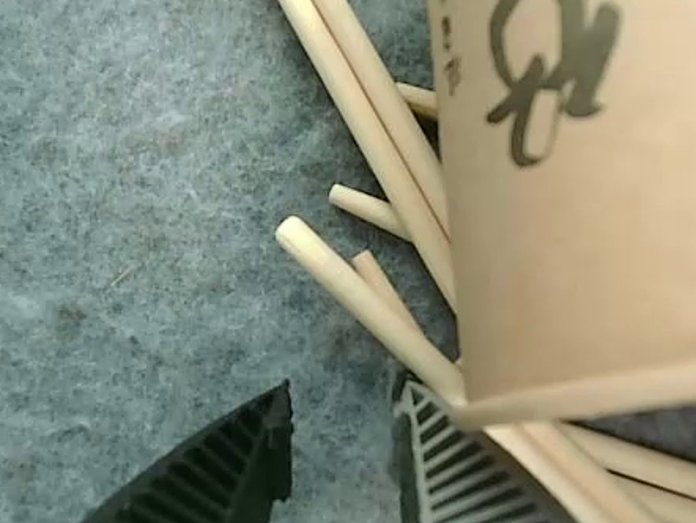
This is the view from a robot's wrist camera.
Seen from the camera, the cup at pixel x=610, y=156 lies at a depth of 7 centimeters.
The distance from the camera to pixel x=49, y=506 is 14 centimeters.
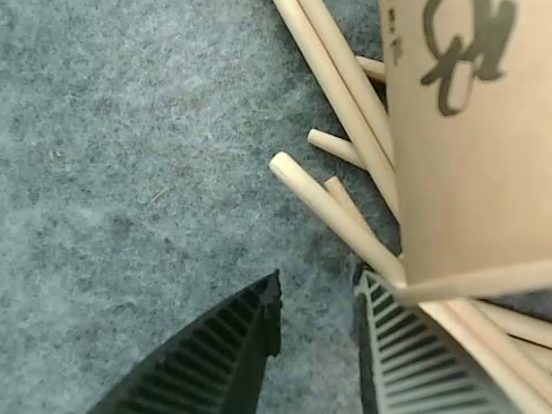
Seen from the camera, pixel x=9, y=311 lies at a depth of 15 centimeters.
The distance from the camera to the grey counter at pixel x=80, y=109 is 15 centimeters.
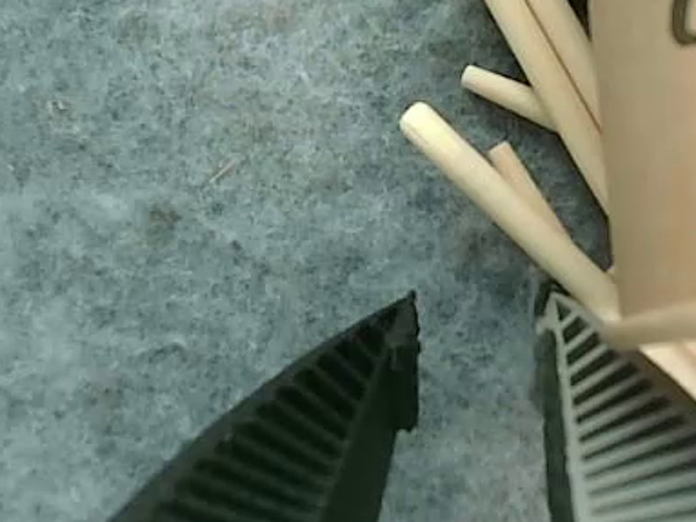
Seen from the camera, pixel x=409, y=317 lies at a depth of 13 centimeters.
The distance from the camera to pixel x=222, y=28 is 14 centimeters.
